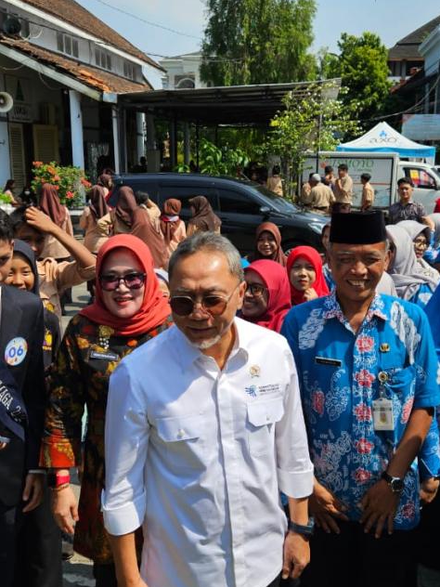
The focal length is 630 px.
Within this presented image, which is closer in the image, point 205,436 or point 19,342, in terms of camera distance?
point 205,436

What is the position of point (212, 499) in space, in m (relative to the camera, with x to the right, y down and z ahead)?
(-0.02, 0.64, 1.97)

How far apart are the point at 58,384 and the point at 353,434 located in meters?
1.13

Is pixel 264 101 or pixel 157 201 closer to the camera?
pixel 157 201

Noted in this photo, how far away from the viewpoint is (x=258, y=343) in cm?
204

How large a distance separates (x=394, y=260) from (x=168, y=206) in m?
4.17

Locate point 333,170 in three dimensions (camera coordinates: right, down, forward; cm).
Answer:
(316, -342, 1717)

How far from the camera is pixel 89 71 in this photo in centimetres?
1709

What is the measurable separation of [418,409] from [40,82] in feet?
55.1

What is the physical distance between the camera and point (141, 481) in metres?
2.01

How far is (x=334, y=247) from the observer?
2335 millimetres

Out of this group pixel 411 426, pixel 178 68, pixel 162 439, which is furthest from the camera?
pixel 178 68

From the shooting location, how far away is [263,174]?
58.8 feet

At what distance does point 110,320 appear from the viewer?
2.44 m

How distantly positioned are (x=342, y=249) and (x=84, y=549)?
1.52 m

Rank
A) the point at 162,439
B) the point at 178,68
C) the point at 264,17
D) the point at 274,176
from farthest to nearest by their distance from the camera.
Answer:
the point at 178,68 → the point at 264,17 → the point at 274,176 → the point at 162,439

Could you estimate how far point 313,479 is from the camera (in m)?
2.21

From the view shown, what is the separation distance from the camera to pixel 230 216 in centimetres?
1060

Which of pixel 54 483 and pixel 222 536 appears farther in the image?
pixel 54 483

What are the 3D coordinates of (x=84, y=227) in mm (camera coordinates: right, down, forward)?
(-1796, -883, 8388)

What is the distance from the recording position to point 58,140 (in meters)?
18.6

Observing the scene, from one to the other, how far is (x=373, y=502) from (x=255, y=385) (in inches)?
27.7

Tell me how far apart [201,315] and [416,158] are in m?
19.5
